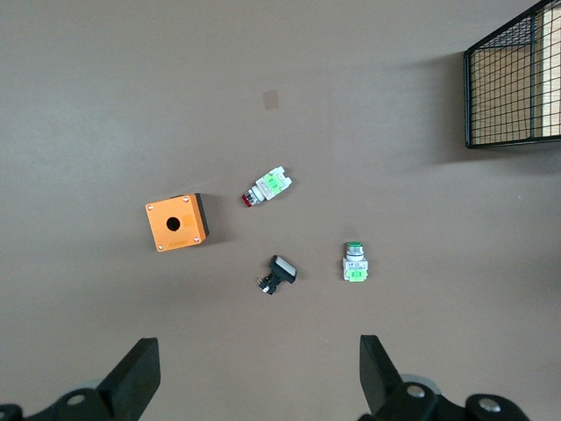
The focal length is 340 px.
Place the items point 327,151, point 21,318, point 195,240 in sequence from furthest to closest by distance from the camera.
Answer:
point 21,318
point 327,151
point 195,240

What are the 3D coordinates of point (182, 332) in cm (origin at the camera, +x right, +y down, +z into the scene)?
(-18.2, 21.5, 61.3)

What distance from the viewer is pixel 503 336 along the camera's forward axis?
2.017 ft

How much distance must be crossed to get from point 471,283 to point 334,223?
27.0cm

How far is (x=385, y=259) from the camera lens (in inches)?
23.39

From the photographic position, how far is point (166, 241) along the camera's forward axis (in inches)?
20.68

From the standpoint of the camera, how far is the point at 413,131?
1.847 ft

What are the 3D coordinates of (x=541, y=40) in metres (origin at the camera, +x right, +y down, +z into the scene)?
(0.307, -0.206, 0.402)

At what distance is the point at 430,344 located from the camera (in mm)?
617

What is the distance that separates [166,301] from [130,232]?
136mm

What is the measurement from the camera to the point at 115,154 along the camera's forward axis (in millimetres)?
567

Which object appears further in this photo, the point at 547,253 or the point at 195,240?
the point at 547,253

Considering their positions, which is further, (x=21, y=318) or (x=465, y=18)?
(x=21, y=318)

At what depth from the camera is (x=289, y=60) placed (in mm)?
546

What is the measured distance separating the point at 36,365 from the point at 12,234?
0.246 meters

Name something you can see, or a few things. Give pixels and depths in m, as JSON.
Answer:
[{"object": "red button", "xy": [265, 188], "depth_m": 0.551}, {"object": "orange box", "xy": [177, 224], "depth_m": 0.535}]

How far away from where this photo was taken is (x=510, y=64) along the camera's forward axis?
18.68 inches

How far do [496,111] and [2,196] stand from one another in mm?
818
